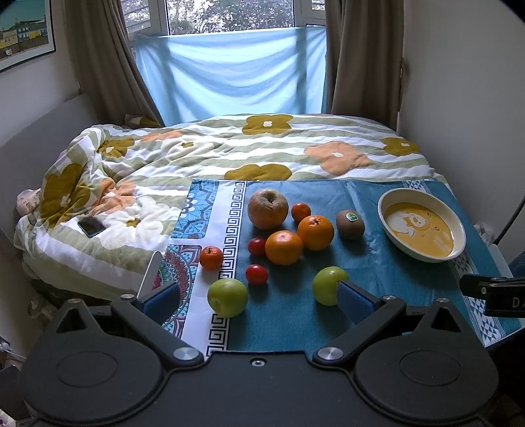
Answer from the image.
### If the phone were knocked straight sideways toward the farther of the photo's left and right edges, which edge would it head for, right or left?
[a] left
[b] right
b

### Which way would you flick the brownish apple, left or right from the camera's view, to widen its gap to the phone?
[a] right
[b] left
a

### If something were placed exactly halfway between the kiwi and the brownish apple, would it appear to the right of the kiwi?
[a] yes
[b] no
b

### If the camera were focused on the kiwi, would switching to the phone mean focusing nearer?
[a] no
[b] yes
a

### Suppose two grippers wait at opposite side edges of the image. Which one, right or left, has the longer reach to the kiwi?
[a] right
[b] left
b

